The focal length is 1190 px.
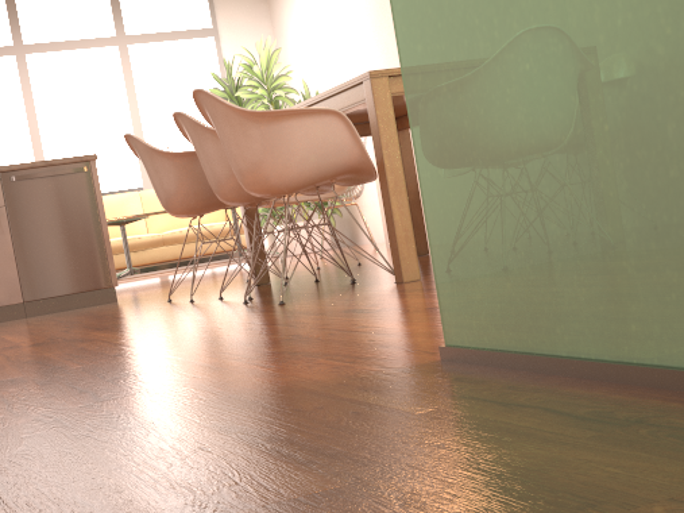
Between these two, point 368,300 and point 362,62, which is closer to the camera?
point 368,300

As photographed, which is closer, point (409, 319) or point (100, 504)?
point (100, 504)

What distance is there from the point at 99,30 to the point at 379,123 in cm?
853

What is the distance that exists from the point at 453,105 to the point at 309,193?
3.73 m

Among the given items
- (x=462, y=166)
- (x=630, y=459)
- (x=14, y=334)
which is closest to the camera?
(x=630, y=459)

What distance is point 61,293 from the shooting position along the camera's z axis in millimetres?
7194

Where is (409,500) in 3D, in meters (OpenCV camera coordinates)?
(0.07, 0.24, 1.16)

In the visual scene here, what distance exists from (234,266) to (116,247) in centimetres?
114

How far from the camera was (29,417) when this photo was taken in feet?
7.63

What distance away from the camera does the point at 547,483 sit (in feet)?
3.69

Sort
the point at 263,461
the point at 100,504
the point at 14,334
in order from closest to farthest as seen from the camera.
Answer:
the point at 100,504 → the point at 263,461 → the point at 14,334

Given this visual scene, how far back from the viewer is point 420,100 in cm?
206

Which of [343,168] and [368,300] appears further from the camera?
[343,168]

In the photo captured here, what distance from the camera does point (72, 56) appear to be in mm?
12333

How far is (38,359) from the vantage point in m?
3.75

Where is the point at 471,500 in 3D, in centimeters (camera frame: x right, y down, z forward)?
(12, 23, 111)

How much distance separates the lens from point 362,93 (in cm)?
464

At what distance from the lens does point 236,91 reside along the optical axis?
12371mm

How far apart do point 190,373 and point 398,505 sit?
5.05ft

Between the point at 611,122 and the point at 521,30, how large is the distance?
0.82 feet

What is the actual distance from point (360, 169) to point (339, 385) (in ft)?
8.75

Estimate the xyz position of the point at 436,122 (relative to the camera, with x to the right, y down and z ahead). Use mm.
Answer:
(161, -227, 2018)

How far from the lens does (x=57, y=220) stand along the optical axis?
720 cm
